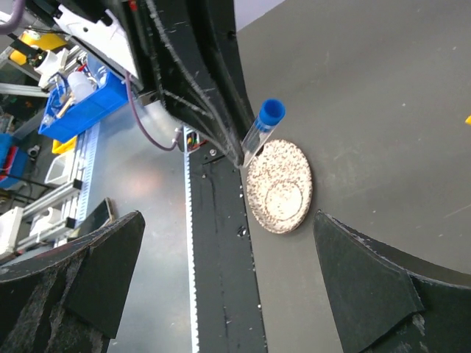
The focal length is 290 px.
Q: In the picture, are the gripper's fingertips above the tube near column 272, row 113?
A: no
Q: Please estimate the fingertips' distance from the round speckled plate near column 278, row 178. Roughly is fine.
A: about 0.34 metres
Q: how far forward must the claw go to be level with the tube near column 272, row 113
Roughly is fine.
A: about 0.05 metres
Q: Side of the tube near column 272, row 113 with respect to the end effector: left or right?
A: right
